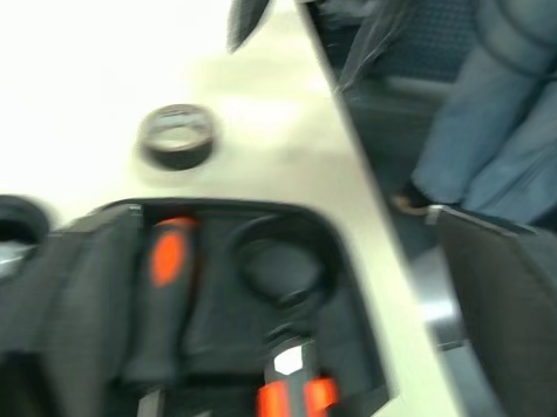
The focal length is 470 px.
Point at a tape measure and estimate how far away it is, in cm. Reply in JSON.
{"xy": [177, 132], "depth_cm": 31.1}
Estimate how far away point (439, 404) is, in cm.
21.2
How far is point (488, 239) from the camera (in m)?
0.082
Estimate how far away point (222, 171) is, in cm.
30.1
